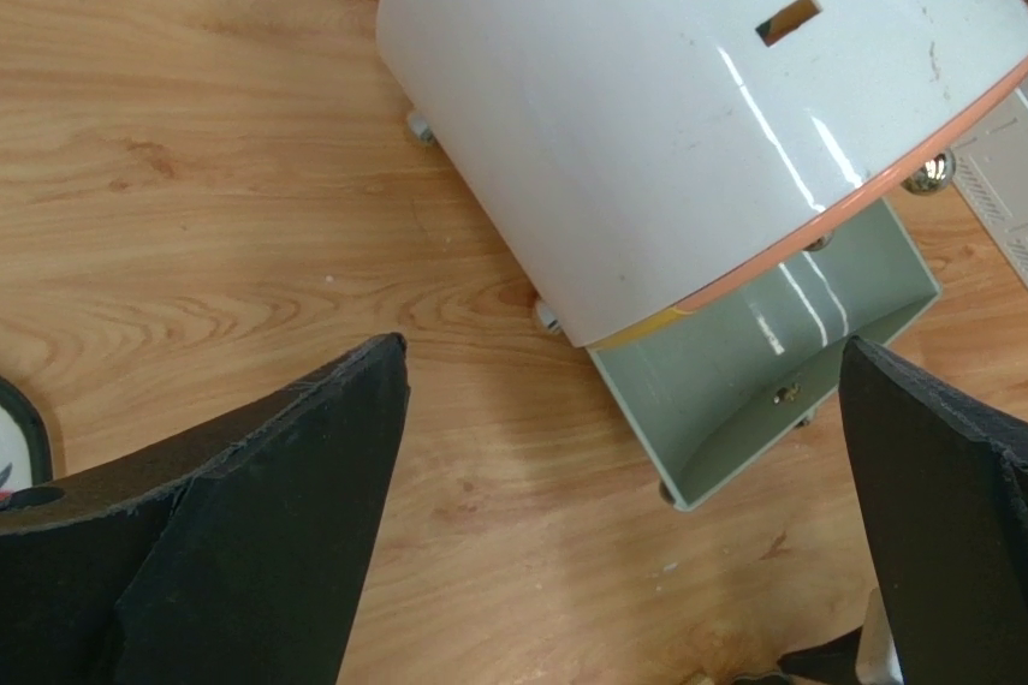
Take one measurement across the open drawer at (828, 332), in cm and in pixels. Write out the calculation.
Actual size ≈ 19.6 cm
Edge pixels: (635, 433), (933, 278)
Size in pixels = √((933 − 635)² + (433 − 278)²) = 336 px
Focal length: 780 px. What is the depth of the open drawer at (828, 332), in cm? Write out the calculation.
Distance from the camera = focal length × actual size ÷ size in pixels = 780 × 19.6 ÷ 336 = 45.5 cm
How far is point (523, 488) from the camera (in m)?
0.413
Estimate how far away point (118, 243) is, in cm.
35.7
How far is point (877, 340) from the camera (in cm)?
43.5
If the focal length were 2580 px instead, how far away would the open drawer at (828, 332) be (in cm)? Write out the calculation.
Distance from the camera = focal length × actual size ÷ size in pixels = 2580 × 19.6 ÷ 336 = 150.5 cm
